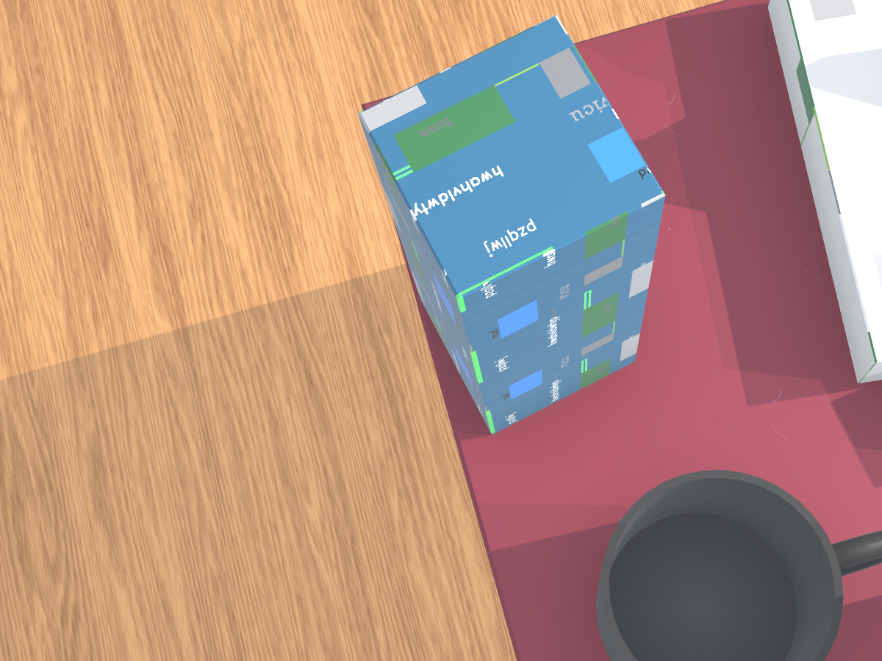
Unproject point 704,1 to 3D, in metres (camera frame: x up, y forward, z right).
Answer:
(0.365, 1.513, 0.292)

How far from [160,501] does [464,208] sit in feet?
3.421

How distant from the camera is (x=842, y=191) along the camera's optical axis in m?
0.595

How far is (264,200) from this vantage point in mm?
1492

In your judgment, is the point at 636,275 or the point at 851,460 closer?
the point at 636,275

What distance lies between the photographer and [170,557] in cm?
139.0

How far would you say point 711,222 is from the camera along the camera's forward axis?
25.02 inches

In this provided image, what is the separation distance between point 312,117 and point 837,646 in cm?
105.5

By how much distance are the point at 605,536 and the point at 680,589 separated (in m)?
0.039

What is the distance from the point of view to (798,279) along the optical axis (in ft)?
2.048

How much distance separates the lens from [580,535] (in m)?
0.600

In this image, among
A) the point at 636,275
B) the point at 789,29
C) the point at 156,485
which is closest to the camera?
the point at 636,275

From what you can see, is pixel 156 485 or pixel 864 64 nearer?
pixel 864 64

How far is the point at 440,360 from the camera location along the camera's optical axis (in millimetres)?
628

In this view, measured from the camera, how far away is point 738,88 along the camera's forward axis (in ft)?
2.144

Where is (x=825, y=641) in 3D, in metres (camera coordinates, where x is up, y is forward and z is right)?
(-0.112, 0.492, 0.139)

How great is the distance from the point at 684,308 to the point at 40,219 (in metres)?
1.050

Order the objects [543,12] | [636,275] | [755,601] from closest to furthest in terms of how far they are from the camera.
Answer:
[636,275] → [755,601] → [543,12]

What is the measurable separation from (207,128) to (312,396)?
1.100ft

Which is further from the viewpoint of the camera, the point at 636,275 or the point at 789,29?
the point at 789,29

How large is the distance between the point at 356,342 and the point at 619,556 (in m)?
0.865

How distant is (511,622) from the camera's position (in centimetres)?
59.2

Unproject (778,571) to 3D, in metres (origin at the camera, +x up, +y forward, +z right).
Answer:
(-0.103, 0.585, 0.145)
